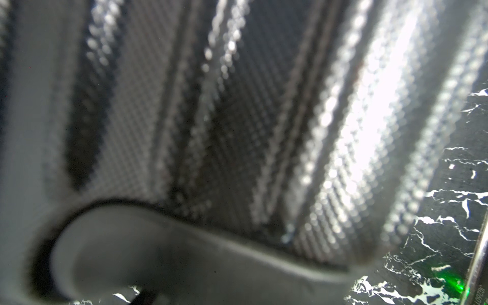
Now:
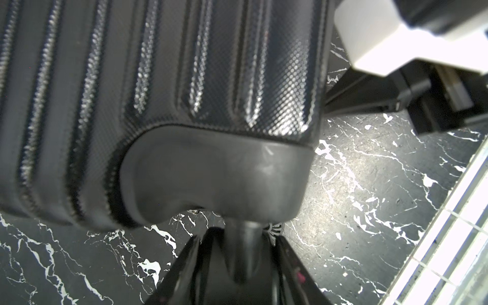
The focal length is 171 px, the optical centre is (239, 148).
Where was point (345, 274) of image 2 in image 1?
[453, 167]
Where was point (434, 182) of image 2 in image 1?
out of view
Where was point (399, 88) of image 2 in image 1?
out of view
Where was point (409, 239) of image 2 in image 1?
out of view
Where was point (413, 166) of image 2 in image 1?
out of view
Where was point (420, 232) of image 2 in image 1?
out of view
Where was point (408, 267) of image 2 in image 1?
out of view
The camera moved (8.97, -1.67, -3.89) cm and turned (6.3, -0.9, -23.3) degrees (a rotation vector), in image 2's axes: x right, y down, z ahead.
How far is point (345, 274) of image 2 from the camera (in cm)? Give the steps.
Match in image 1: (453, 167)
Lens distortion: small, but non-square pixels can throw off triangulation
Estimated depth: about 24.2 cm
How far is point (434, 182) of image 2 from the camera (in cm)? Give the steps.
Match in image 1: out of view, so can't triangulate
Estimated depth: about 23.9 cm
